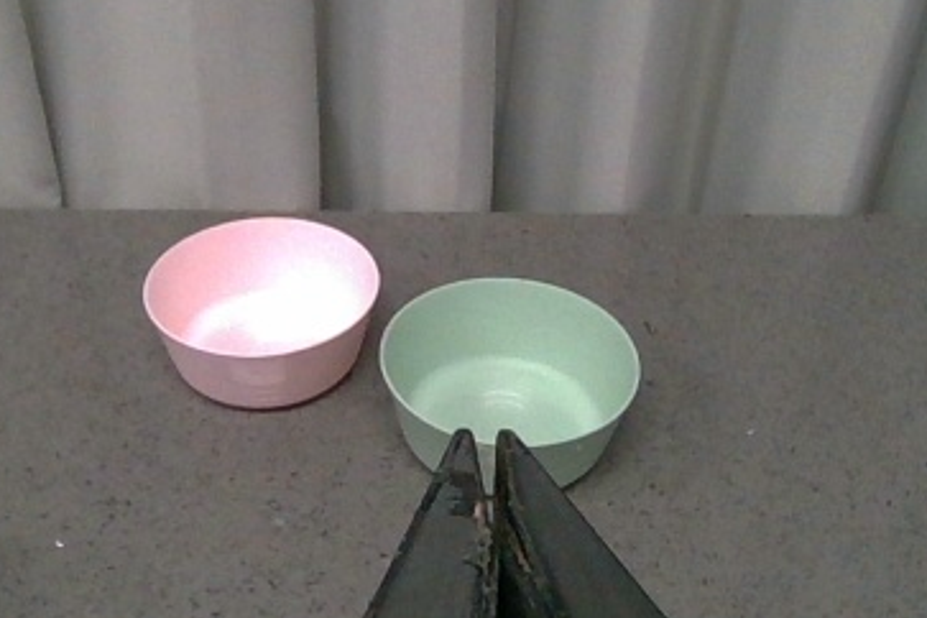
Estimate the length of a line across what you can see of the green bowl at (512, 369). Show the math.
Real span ≈ 11.6 cm
Edges: (384, 381), (639, 381)
Span in the image = 639 - 384 = 255 px
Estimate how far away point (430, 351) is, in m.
0.505
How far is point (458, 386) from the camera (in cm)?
50.7
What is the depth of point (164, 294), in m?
0.528
